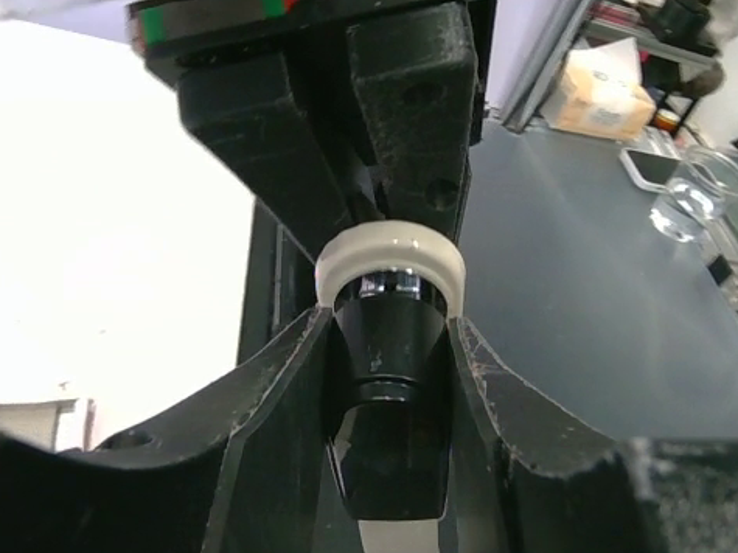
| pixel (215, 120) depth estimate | 4 inches |
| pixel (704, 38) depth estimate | 51 inches |
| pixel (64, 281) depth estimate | 18 inches |
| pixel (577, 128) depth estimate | 32 inches |
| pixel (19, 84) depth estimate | 23 inches |
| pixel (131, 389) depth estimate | 16 inches |
